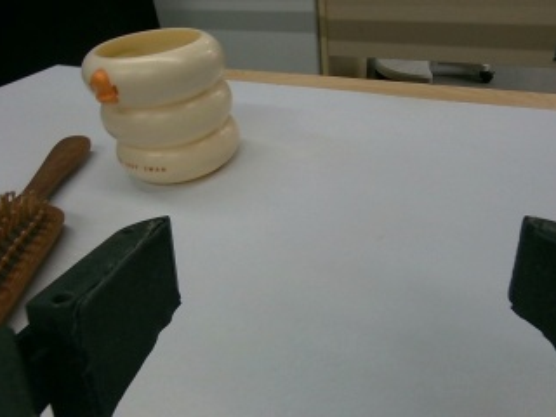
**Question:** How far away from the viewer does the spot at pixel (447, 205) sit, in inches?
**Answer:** ~9.8 inches.

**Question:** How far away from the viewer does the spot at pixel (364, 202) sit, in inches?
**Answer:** ~10.4 inches.

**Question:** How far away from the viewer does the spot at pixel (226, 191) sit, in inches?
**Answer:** ~11.6 inches.

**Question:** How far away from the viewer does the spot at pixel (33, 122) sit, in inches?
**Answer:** ~17.9 inches.

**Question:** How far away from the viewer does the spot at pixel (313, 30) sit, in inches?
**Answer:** ~55.5 inches.

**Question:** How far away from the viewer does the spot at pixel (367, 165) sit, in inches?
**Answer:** ~11.8 inches.

